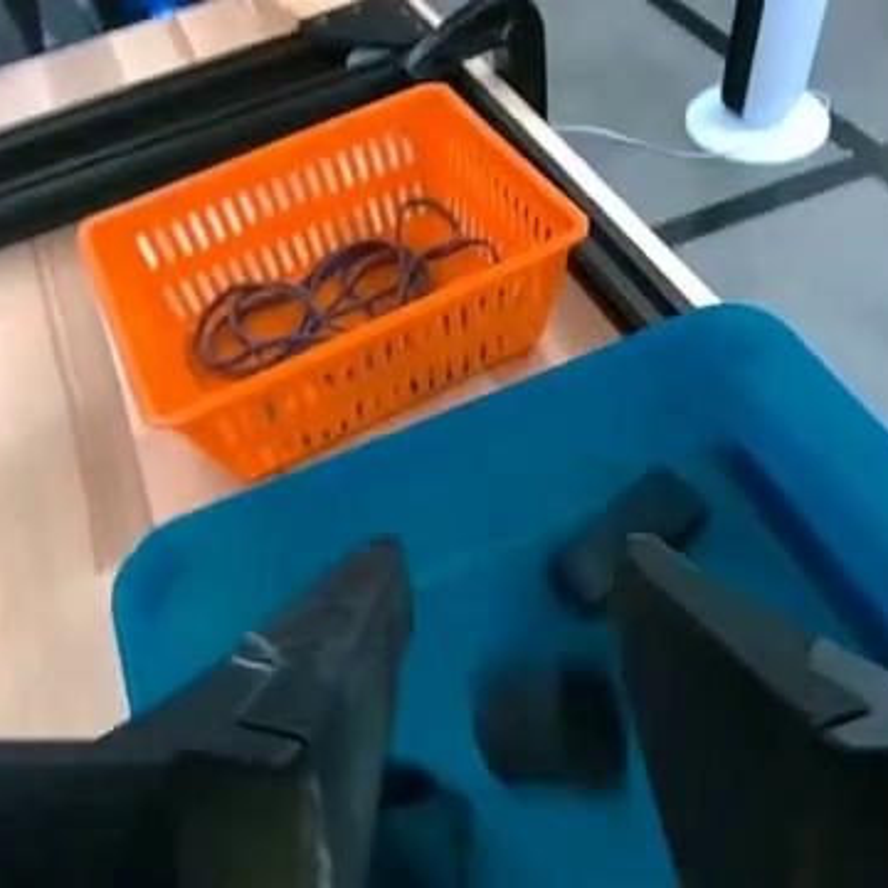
fingers to the orange basket at x=326, y=297 forward along the gripper's axis (centimetres)	22.8
the orange basket at x=326, y=297 lateral side relative to the gripper	left
left/right shift for the blue basket at x=844, y=494 (centimetres)	right by 9.5
fingers to the blue basket at x=844, y=494 forward along the gripper's axis (centimetres)	9.6
